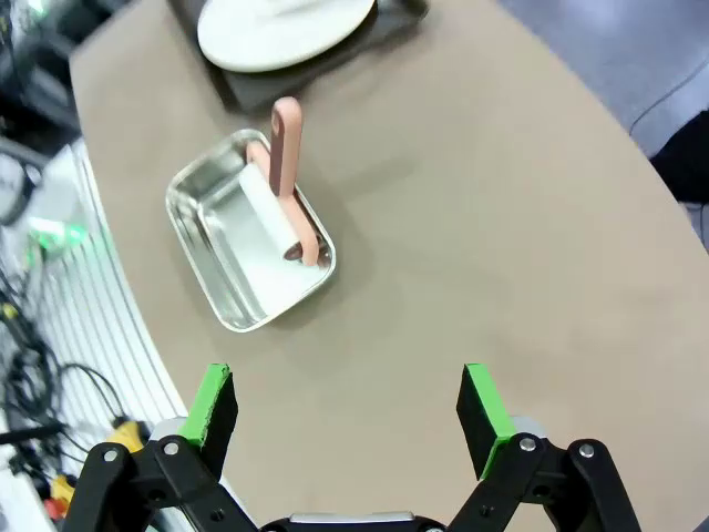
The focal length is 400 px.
The camera is separated from point (597, 67) by 1.203 meters.
Comparing how far the pink-handled roller @ (286, 145) and point (452, 304) are from the camera, the nearer is the pink-handled roller @ (286, 145).
Along the camera's viewing axis, point (249, 224) is 0.427 meters out.
Of the steel tray @ (212, 261) and point (70, 225), the one with the larger depth is point (70, 225).
The distance from the pink-handled roller @ (286, 145) to the steel tray @ (212, 261) is 0.177 meters.
When point (460, 78) and point (614, 408) are compared by camera distance, the farther is point (460, 78).
The z-distance from the camera to point (320, 77) is 0.444 meters.
